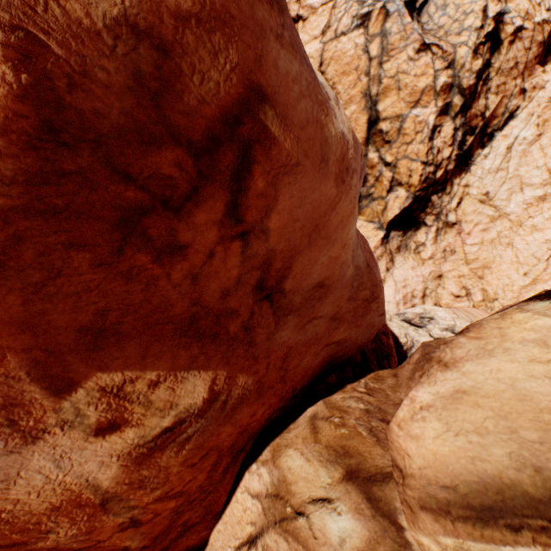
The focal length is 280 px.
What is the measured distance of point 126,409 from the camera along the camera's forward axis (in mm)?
3770

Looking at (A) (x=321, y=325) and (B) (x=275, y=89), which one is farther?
(A) (x=321, y=325)

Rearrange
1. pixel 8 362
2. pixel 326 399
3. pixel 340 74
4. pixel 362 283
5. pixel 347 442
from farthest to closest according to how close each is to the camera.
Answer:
1. pixel 340 74
2. pixel 362 283
3. pixel 326 399
4. pixel 347 442
5. pixel 8 362

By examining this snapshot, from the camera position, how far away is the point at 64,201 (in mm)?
2332

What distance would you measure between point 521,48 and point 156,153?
2761 centimetres

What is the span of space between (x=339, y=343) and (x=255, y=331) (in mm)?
3626

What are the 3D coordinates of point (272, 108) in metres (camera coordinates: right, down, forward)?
(-0.03, -1.83, 3.01)

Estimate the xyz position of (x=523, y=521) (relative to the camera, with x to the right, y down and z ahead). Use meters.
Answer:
(2.21, 2.19, 2.46)

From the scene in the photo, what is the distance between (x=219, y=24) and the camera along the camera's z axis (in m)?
2.39

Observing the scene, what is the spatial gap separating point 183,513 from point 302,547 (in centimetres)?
258

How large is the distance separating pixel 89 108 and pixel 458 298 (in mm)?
26500

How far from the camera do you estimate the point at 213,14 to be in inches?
92.0

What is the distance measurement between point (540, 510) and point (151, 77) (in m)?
5.03

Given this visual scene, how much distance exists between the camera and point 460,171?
71.8 feet

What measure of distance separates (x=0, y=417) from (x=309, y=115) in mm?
5055

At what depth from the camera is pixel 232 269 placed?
12.8 ft

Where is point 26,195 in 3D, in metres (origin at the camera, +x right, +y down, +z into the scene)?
(-1.98, -0.64, 2.19)

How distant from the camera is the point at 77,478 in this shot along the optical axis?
3.63 metres

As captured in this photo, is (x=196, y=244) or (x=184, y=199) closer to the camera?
(x=184, y=199)

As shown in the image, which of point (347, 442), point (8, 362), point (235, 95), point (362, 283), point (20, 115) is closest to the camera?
point (20, 115)

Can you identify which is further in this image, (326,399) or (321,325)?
(326,399)

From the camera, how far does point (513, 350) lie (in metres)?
3.61

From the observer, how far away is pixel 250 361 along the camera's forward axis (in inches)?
193
